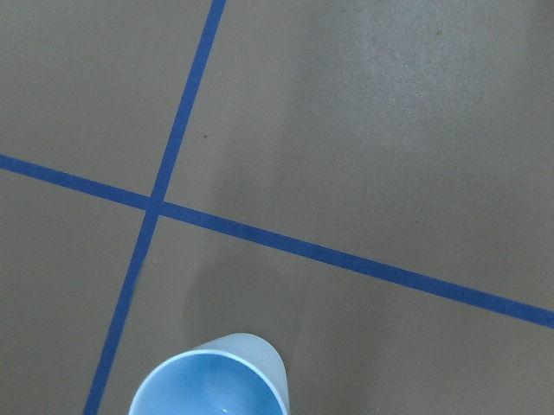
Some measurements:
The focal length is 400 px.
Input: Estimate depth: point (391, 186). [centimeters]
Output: 26.5 cm
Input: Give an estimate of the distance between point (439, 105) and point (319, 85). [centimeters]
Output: 8.1 cm
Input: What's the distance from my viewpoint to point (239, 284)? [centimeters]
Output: 27.2 cm
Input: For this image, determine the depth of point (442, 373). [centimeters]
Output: 25.2 cm
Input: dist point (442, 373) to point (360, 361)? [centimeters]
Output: 5.1 cm
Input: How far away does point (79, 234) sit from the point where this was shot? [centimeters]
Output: 28.8 cm
